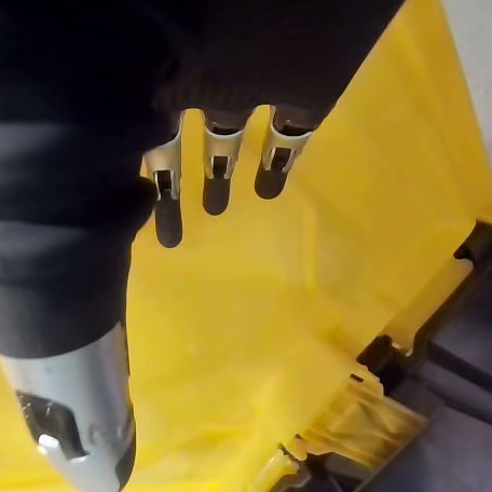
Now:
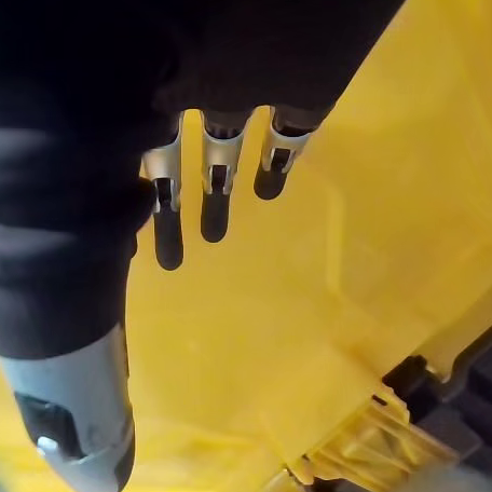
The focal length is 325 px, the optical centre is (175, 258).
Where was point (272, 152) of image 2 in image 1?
on the gripper
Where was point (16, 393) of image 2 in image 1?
on the gripper
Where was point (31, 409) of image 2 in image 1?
on the gripper
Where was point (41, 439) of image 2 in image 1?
on the gripper
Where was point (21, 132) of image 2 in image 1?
on the gripper
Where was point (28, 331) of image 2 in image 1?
on the gripper
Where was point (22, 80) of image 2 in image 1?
on the gripper
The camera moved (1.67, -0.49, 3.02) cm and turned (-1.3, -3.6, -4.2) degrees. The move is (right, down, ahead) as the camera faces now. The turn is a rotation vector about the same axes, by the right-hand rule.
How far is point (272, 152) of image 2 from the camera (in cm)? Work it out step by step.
Match in image 1: it moves with the camera, so can't triangulate
Estimated depth ~ 12.6 cm
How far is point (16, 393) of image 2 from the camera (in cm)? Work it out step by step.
Match in image 1: it moves with the camera, so can't triangulate
Estimated depth ~ 6.4 cm
